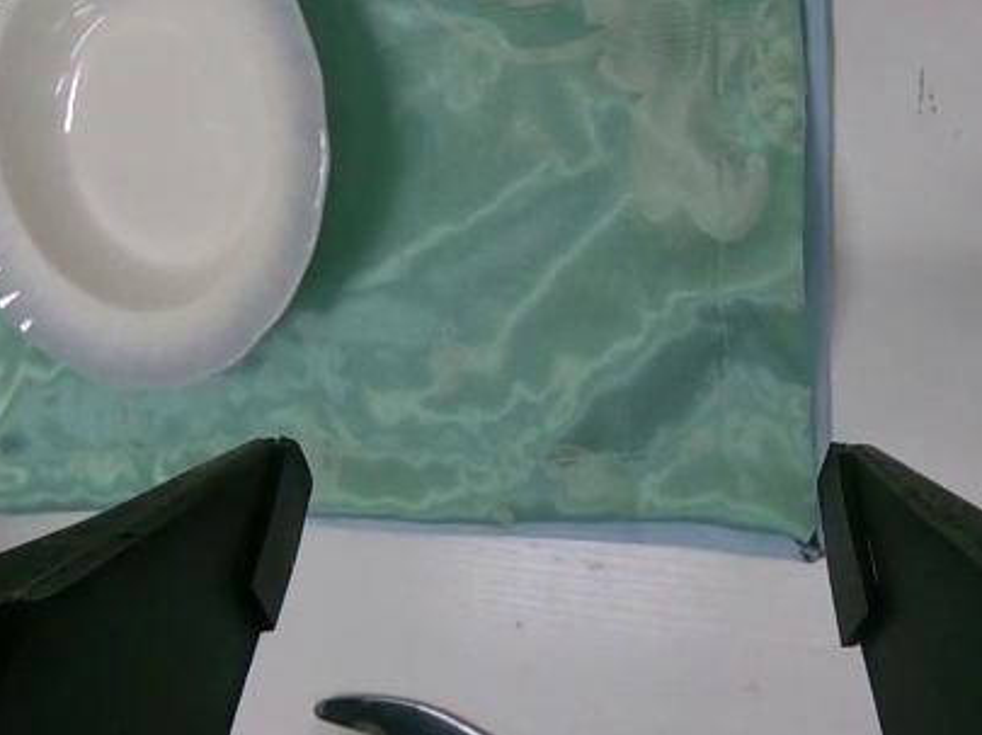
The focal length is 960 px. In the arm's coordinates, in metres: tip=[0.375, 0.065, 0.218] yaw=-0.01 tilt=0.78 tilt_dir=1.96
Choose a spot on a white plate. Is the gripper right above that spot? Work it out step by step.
White plate: pixel (124, 105)
Where the gripper would land: (783, 312)
Offset right in the picture ≈ -0.283 m
Offset up in the picture ≈ 0.076 m
Picture right, in the arm's axes = (cos(yaw), sin(yaw)) = (cos(-0.01), sin(-0.01)) = (1.000, -0.010)
Picture up, in the arm's axes = (-sin(yaw), cos(yaw)) = (0.010, 1.000)
Move = offset right * picture right + offset up * picture up = -0.283 * (1.000, -0.010) + 0.076 * (0.010, 1.000) = (-0.282, 0.079) m
Target = tip + move = (0.375, 0.065) + (-0.282, 0.079) = (0.093, 0.144) m
Distance to move = sqrt((-0.282)^2 + 0.079^2) = 0.293 m
Lined up (within 0.02 m)? 0.293 >= 0.02, so no
